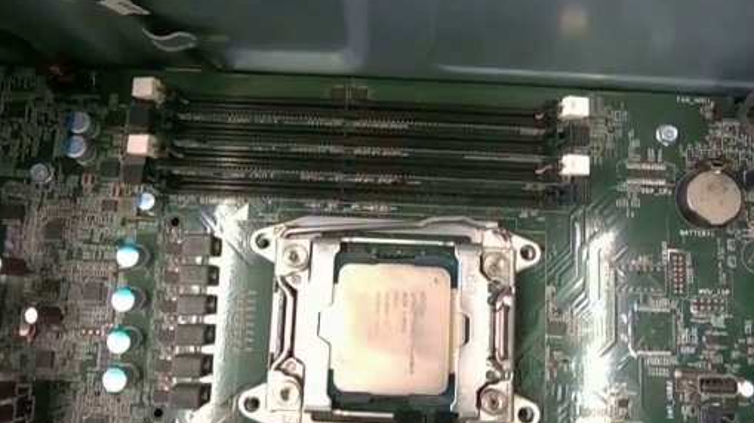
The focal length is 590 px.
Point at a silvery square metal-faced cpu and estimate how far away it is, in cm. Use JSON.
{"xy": [396, 309], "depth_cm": 19.8}
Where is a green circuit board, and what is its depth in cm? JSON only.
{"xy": [639, 302], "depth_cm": 20.8}
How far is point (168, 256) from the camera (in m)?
0.207
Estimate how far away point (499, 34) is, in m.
0.185
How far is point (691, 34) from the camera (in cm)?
17.9
